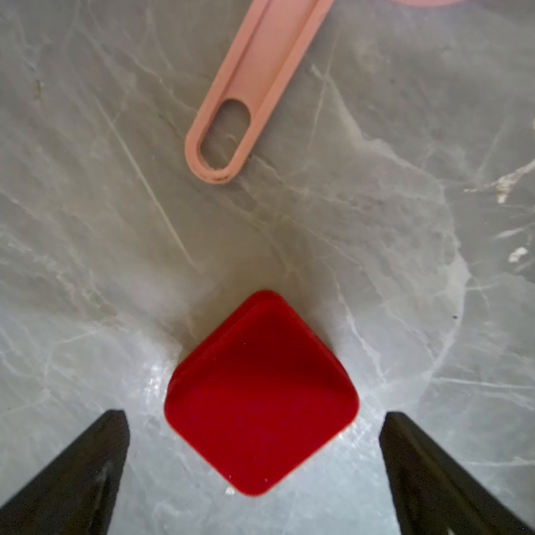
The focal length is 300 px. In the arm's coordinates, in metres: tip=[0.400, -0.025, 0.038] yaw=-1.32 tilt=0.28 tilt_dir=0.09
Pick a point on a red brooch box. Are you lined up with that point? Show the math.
Red brooch box: pixel (261, 397)
Going straight down, the gripper lands at: (248, 401)
Offset right in the picture ~ 0.004 m
Offset up in the picture ~ 0.001 m
Picture right, in the arm's axes = (cos(yaw), sin(yaw)) = (cos(-1.32), sin(-1.32)) = (0.248, -0.969)
Picture up, in the arm's axes = (-sin(yaw), cos(yaw)) = (0.969, 0.248)
Move = offset right * picture right + offset up * picture up = 0.004 * (0.248, -0.969) + 0.001 * (0.969, 0.248) = (0.002, -0.004) m
New position = tip + move = (0.400, -0.025) + (0.002, -0.004) = (0.402, -0.029) m
Length of the move = sqrt(0.002**2 + (-0.004)**2) = 0.004 m
Lined up (within 0.02 m)? 0.004 < 0.02, so yes
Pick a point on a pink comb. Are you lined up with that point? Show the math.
Pink comb: pixel (250, 92)
Going straight down, the gripper lands at: (248, 401)
Offset right in the picture ~ 0.002 m
Offset up in the picture ~ 0.101 m
Picture right, in the arm's axes = (cos(yaw), sin(yaw)) = (cos(-1.32), sin(-1.32)) = (0.248, -0.969)
Picture up, in the arm's axes = (-sin(yaw), cos(yaw)) = (0.969, 0.248)
Move = offset right * picture right + offset up * picture up = 0.002 * (0.248, -0.969) + 0.101 * (0.969, 0.248) = (0.098, 0.023) m
New position = tip + move = (0.400, -0.025) + (0.098, 0.023) = (0.498, -0.002) m
Length of the move = sqrt(0.098**2 + 0.023**2) = 0.101 m
Lined up (within 0.02 m)? 0.101 >= 0.02, so no
